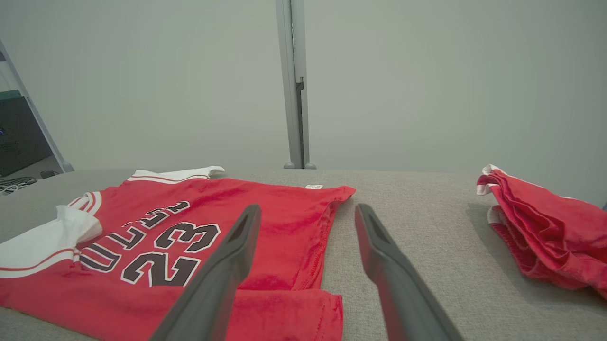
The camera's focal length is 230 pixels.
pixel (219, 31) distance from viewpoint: 65 centimeters
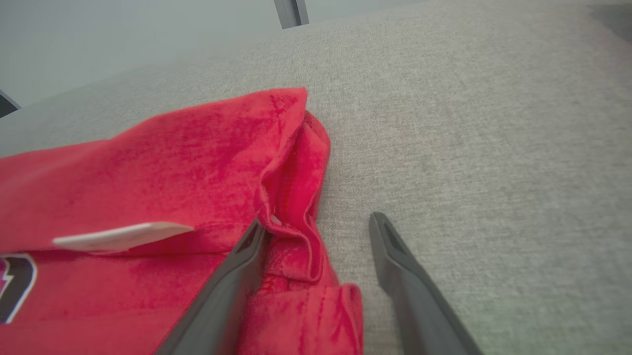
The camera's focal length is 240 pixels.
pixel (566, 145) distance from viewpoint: 10 centimeters
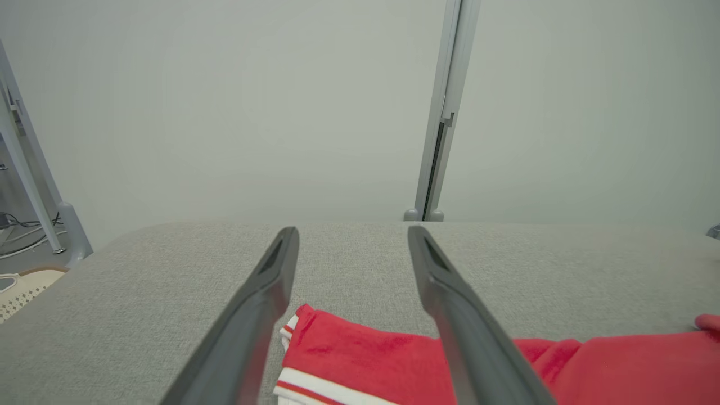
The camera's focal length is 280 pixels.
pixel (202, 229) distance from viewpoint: 41 centimeters
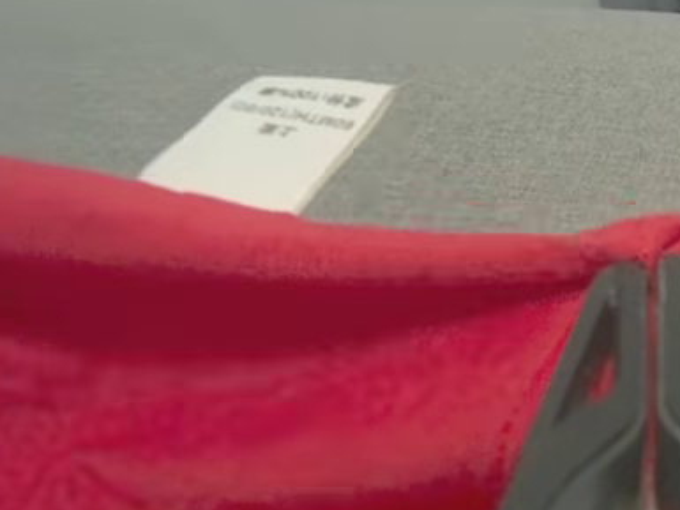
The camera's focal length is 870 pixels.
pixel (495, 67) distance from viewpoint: 29 centimeters
